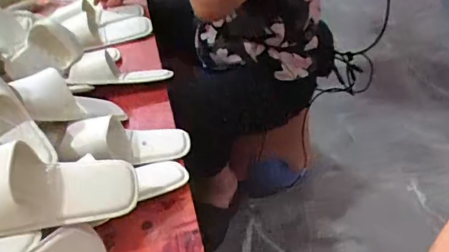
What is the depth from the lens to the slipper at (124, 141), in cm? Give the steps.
Opposite edges: (63, 136), (190, 143)
Real span across the line of sight ~ 19.6 cm
Apparent span = sqrt((190 - 63)**2 + (143 - 136)**2) = 127 px
Focal length ~ 450 px
Depth = focal length * real span / apparent span = 450 * 19.6 / 127 = 69.4 cm
